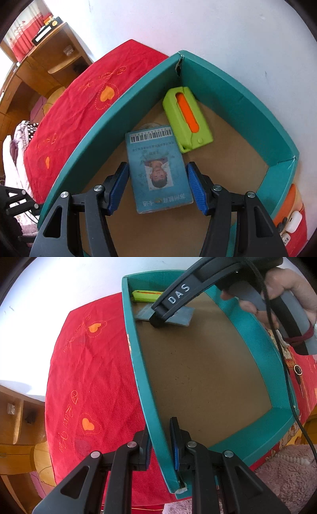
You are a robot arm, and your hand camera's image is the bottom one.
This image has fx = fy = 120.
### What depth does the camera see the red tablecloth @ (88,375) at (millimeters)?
148

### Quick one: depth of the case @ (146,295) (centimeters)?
17.0

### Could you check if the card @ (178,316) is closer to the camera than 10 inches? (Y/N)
Y

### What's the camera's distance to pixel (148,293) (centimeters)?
17.0

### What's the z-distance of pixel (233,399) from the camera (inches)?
5.4

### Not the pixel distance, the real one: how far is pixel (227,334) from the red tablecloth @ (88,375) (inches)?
8.8

